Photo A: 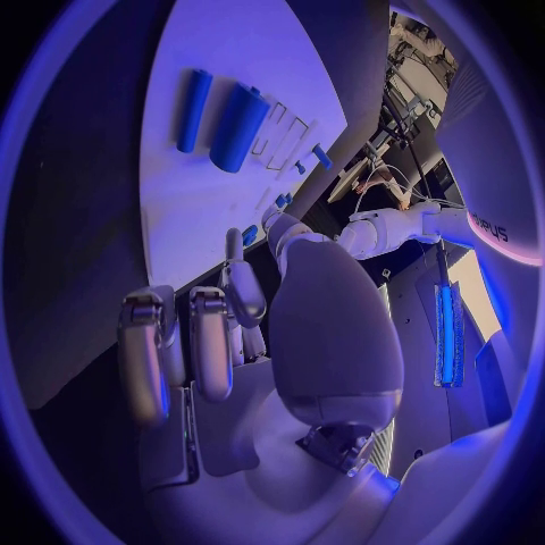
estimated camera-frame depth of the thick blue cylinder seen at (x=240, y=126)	0.096 m.
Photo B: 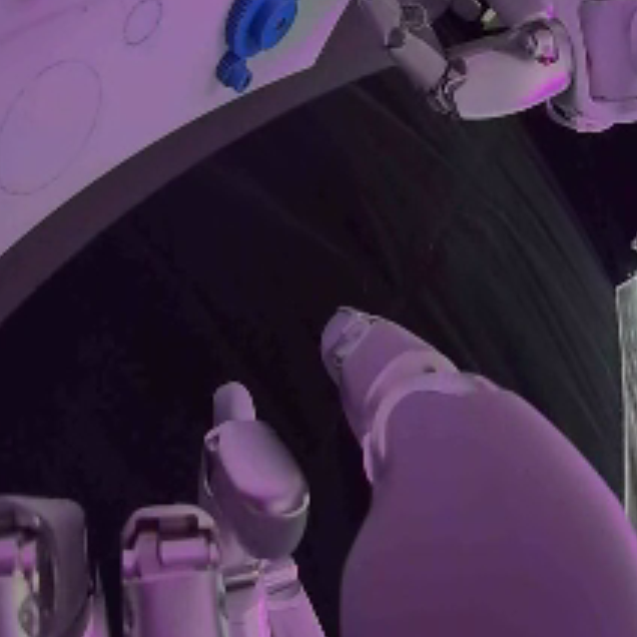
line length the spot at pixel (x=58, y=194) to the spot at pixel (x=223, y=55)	0.133 m.
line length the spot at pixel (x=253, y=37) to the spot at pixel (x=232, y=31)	0.018 m.
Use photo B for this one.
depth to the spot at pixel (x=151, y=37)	0.211 m.
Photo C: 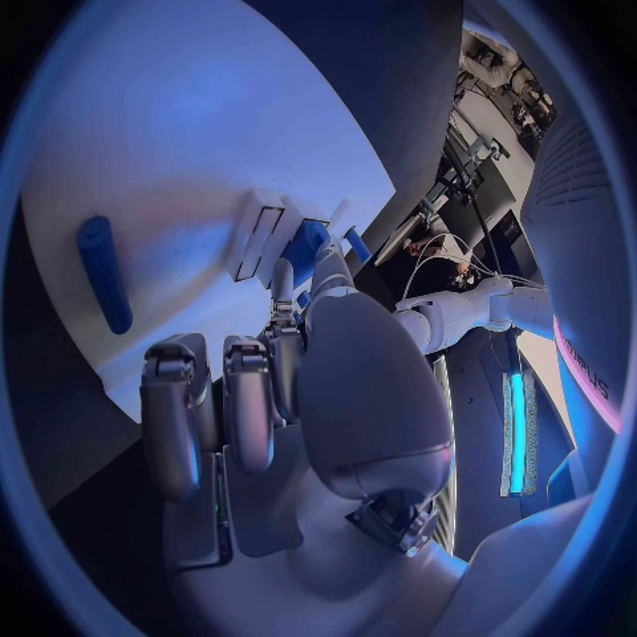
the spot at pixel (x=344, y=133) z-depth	0.099 m.
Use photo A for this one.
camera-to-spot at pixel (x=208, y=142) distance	0.115 m.
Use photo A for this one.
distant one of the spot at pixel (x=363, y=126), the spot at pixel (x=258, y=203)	The spot at pixel (x=363, y=126).
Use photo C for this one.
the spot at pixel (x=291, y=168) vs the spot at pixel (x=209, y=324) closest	The spot at pixel (x=291, y=168).
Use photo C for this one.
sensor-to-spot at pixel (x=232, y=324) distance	0.199 m.
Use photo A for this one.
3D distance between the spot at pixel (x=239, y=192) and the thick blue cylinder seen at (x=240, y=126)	0.122 m.
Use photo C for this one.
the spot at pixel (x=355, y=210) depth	0.203 m.
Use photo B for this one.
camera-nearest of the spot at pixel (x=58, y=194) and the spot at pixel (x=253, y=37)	The spot at pixel (x=58, y=194).
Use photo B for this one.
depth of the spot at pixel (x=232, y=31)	0.253 m.
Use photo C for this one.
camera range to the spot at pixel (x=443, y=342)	0.336 m.
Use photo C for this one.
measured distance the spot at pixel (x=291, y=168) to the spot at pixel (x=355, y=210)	0.129 m.
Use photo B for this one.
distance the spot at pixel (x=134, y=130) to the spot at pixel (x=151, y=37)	0.051 m.
